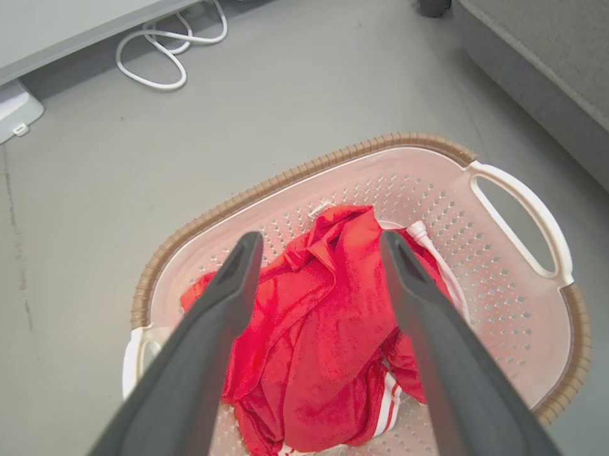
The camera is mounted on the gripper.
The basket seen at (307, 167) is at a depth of 0.254m.
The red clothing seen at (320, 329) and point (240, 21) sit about 0.552m from each other.
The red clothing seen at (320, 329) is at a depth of 0.253m.
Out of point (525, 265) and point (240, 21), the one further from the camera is point (240, 21).
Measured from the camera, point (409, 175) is 0.288m away.
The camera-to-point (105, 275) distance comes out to 0.401m.
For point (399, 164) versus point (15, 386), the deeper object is point (15, 386).
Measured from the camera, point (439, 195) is 0.286m away.
